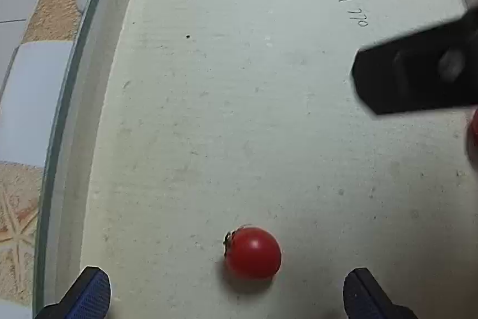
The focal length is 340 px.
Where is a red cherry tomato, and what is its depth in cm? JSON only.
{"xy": [251, 249], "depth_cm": 11.7}
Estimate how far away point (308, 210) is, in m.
0.135
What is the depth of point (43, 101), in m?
0.145
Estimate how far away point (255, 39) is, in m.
0.148
